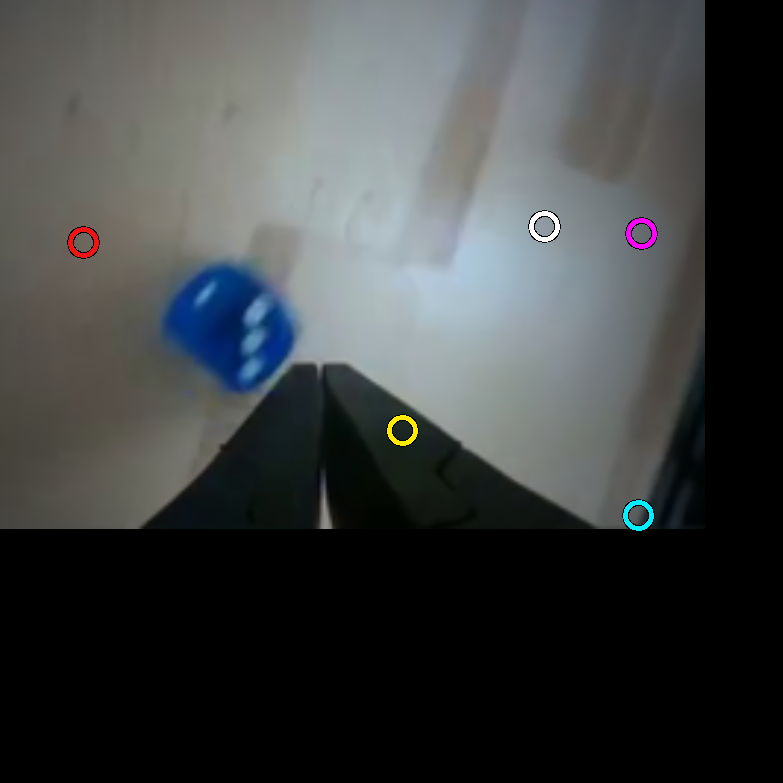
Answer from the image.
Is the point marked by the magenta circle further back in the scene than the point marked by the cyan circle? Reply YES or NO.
NO

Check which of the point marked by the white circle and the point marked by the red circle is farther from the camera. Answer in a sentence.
The point marked by the white circle is deeper.

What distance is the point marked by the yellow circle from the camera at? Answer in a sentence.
I'd say 8.1 centimetres.

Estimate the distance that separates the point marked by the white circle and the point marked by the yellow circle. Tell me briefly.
7.6 centimetres or so.

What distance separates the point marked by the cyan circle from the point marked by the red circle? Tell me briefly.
roughly 17.1 centimetres

